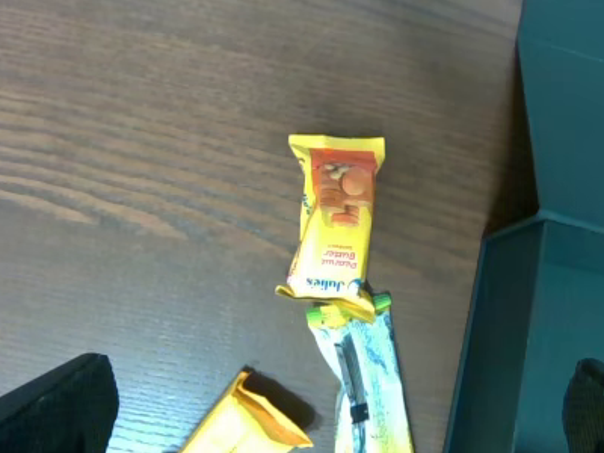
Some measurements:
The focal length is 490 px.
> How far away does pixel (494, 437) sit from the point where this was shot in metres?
approximately 0.252 m
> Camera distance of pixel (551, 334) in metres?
approximately 0.327 m
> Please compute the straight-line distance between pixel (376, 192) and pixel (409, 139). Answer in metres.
approximately 0.048 m
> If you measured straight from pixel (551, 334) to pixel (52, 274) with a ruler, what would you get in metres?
approximately 0.334 m
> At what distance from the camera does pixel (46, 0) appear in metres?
approximately 0.359 m
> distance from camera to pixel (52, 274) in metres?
approximately 0.326 m
